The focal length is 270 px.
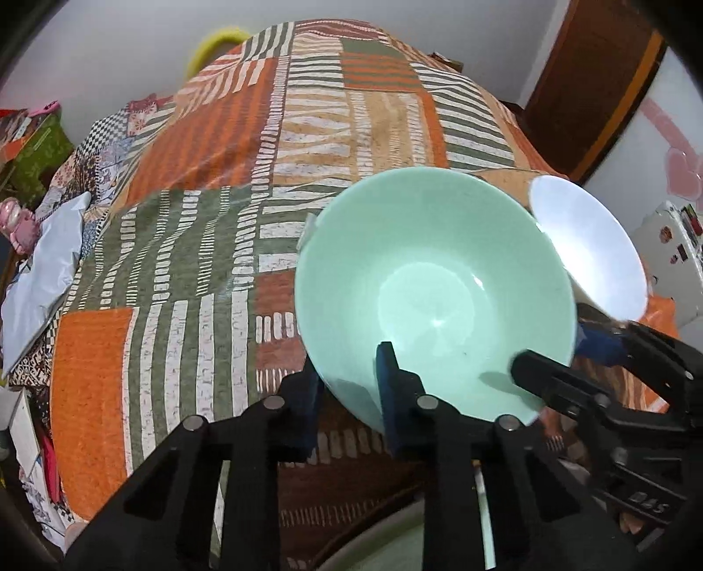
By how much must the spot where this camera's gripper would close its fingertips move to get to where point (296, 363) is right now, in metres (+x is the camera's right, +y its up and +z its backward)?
(-0.029, -0.008, -0.007)

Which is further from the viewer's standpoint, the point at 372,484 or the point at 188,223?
the point at 188,223

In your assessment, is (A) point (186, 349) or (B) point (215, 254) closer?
(A) point (186, 349)

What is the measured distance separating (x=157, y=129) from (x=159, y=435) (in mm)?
448

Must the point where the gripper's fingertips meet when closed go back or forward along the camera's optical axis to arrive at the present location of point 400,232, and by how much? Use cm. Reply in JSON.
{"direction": "forward", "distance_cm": 2.4}

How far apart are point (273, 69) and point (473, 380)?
43.8 centimetres

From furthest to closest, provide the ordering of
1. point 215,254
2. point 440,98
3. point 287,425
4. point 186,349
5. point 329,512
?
point 440,98 > point 215,254 > point 186,349 > point 329,512 > point 287,425

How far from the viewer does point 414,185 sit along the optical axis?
14.3 cm

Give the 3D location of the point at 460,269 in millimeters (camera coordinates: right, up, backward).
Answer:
(69, 9, -161)

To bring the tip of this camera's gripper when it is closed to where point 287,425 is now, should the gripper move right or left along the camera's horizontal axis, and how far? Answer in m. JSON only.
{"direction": "left", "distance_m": 0.020}

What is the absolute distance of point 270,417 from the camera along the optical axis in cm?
7.1

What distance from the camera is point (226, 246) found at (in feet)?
0.58

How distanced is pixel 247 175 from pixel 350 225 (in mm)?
152

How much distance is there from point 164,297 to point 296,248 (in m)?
0.10

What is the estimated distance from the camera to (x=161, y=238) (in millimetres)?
185

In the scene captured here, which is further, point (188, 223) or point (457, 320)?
point (188, 223)

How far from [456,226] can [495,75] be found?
2130 mm

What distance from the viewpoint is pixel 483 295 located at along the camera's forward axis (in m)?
0.15

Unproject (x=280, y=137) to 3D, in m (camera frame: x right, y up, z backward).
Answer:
(-0.074, 0.151, -0.243)

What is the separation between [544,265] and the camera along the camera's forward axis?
127mm

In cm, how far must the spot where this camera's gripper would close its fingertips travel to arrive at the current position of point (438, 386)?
5.1

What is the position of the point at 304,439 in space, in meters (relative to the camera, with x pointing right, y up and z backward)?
(-0.014, -0.045, -0.068)

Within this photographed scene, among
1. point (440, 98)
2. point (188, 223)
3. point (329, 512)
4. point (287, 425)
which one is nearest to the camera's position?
point (287, 425)

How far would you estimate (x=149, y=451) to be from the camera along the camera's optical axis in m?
0.11

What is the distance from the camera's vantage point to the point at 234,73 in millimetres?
296

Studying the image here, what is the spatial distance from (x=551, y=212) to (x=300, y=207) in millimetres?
216

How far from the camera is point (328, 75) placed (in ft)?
0.97
